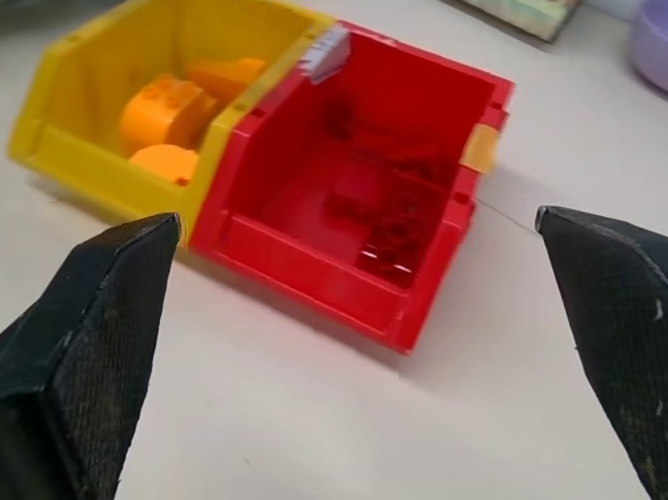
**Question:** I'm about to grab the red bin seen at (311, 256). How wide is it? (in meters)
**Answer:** Approx. 0.112 m

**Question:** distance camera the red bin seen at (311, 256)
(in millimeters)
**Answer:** Approx. 237 mm

